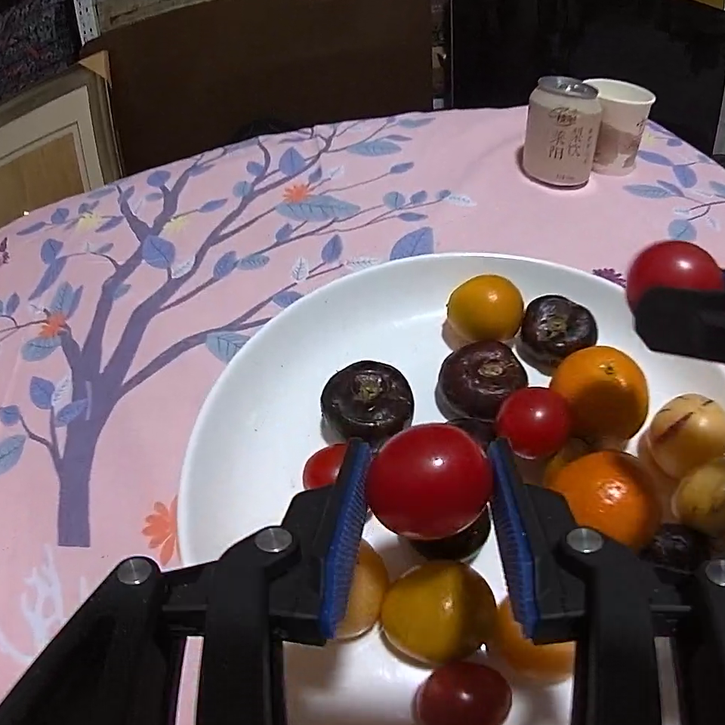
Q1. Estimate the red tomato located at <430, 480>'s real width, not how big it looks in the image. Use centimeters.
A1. 3.0 cm

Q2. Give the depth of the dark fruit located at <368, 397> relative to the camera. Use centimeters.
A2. 19.7 cm

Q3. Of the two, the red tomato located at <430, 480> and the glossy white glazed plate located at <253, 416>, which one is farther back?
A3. the glossy white glazed plate

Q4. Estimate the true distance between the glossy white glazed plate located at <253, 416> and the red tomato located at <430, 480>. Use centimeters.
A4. 12.2 cm

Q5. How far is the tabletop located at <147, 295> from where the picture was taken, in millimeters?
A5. 282 mm

